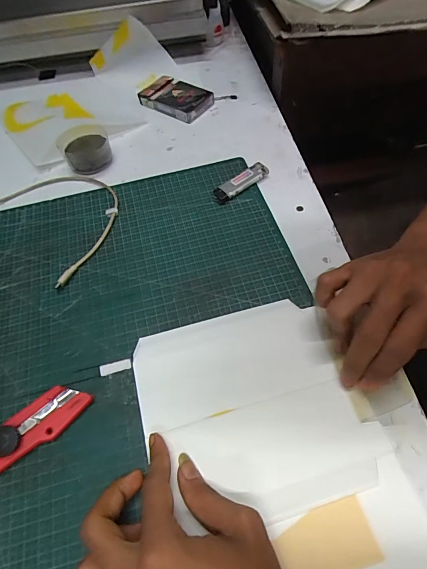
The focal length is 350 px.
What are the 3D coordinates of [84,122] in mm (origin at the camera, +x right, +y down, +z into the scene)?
(-181, -228, 491)

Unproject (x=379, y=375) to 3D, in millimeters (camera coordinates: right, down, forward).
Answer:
(120, 66, 252)

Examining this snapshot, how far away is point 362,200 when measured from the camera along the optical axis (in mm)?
1288

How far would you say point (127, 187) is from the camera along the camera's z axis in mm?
440

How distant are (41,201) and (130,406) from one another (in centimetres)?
30.0

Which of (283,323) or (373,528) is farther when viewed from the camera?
(283,323)

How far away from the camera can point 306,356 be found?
0.297 metres

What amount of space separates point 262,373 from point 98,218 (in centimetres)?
26.4

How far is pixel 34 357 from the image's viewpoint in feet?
1.052

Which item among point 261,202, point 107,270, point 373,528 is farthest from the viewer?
point 261,202

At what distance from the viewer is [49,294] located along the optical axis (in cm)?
35.8

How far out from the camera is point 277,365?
0.961 feet

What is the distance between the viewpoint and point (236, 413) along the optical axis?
0.277 meters

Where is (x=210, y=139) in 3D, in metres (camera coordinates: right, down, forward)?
(-0.004, -0.200, 0.481)

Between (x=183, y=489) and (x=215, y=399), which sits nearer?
(x=183, y=489)

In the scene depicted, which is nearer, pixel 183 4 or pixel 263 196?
pixel 263 196

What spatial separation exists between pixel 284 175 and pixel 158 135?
0.198 meters

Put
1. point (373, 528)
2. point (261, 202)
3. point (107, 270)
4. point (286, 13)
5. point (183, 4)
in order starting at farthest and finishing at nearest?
1. point (183, 4)
2. point (286, 13)
3. point (261, 202)
4. point (107, 270)
5. point (373, 528)

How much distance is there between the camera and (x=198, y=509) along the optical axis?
0.737ft

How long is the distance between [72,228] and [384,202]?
1.192 m

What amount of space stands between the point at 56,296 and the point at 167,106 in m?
0.336

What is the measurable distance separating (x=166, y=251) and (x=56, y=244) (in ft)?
0.421

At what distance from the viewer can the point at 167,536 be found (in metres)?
0.191
